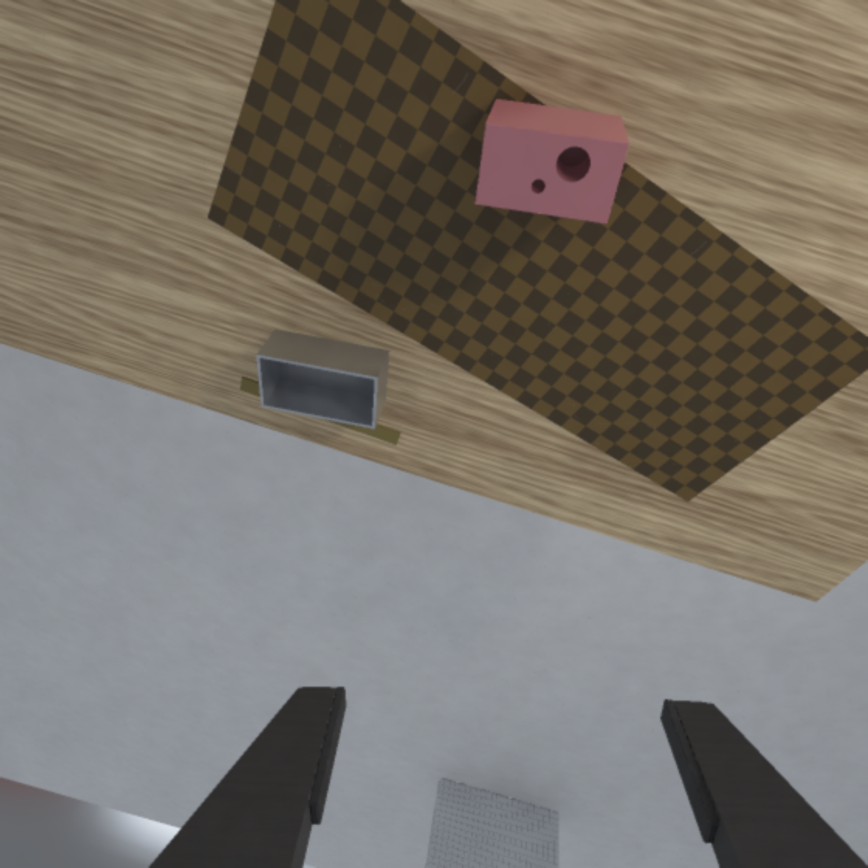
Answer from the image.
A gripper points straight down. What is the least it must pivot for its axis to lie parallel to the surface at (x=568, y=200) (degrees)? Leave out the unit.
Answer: 90
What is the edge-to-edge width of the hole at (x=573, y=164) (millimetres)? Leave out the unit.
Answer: 21
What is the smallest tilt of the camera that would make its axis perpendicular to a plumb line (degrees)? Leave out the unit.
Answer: 50
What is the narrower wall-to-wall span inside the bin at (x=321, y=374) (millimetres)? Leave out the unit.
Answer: 55
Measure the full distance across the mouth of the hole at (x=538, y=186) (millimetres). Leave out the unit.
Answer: 9
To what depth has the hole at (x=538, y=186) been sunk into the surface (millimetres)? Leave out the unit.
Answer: 13
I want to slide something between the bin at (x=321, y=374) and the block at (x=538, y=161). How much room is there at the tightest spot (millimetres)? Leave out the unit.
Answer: 187
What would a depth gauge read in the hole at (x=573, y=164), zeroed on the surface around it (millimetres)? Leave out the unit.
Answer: 35
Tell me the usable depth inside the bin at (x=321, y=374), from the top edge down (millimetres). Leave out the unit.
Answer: 44
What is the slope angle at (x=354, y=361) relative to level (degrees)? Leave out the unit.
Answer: 90
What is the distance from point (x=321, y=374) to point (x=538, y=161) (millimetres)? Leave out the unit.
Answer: 308
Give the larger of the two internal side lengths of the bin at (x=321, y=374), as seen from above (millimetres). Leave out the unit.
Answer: 108
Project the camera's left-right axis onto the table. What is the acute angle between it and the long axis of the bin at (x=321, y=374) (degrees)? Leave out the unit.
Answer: 6
